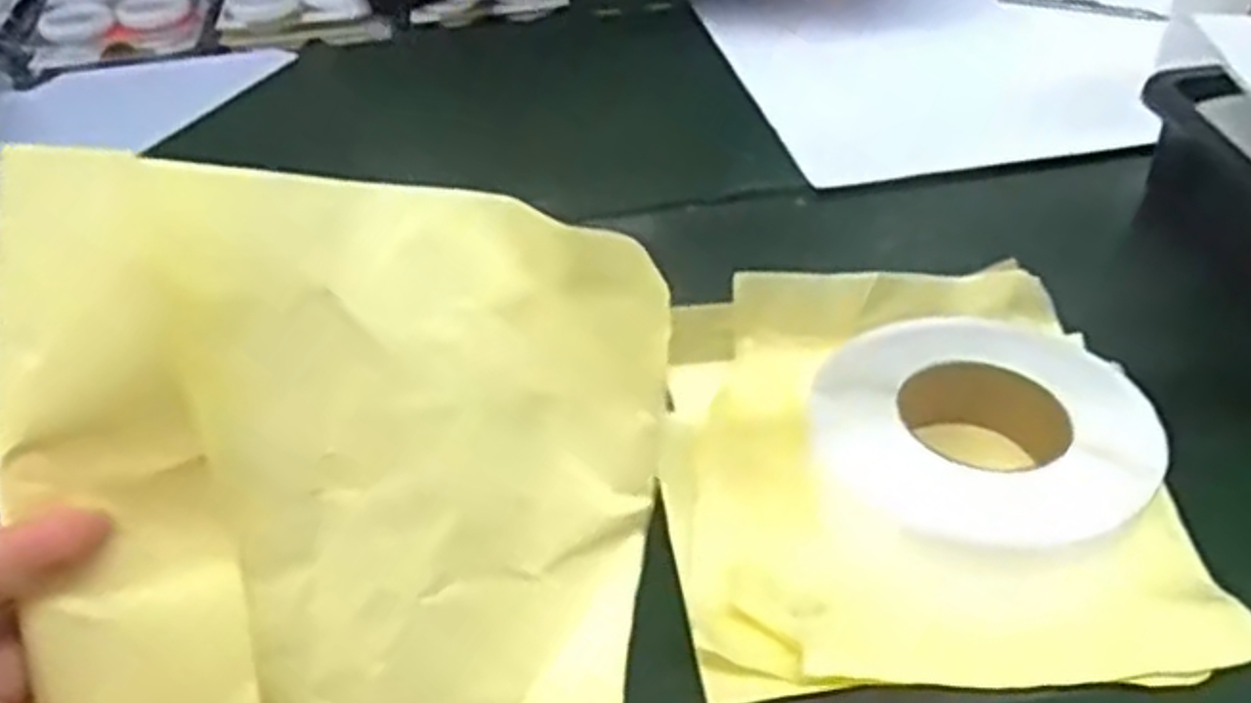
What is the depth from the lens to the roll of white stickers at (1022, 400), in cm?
54.1
